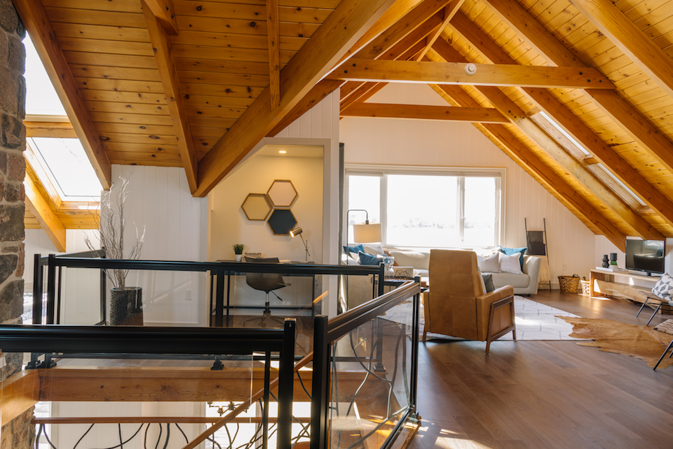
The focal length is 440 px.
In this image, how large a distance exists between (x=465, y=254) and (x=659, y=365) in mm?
1856

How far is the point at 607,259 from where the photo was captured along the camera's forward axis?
7.56 meters

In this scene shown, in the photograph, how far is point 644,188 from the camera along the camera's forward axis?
5.78 meters

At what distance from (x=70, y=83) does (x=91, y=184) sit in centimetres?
236

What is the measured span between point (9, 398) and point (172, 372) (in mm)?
425

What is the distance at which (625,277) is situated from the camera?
276 inches

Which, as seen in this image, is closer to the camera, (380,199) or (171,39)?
(171,39)

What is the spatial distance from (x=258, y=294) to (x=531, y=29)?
13.6 feet

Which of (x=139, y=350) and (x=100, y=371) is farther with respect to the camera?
(x=100, y=371)

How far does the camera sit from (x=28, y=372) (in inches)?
50.8

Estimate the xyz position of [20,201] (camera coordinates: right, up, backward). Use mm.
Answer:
(-2023, 149, -2795)

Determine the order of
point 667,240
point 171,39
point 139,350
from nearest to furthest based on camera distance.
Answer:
point 139,350 → point 171,39 → point 667,240

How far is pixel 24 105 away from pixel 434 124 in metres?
6.91

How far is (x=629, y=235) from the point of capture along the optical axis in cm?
748

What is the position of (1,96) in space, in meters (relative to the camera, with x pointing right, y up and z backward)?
(-1.96, 0.75, -2.55)

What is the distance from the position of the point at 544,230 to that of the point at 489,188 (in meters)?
1.29

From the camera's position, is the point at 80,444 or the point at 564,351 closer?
the point at 80,444

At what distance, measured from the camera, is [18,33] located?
2789 mm

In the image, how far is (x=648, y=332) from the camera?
4.88 meters

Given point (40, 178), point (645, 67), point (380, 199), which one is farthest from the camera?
point (380, 199)

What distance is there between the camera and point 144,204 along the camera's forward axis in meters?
4.56

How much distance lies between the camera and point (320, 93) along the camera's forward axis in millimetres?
4724

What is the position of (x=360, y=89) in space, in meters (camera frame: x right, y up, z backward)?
(0.35, 1.98, -6.43)
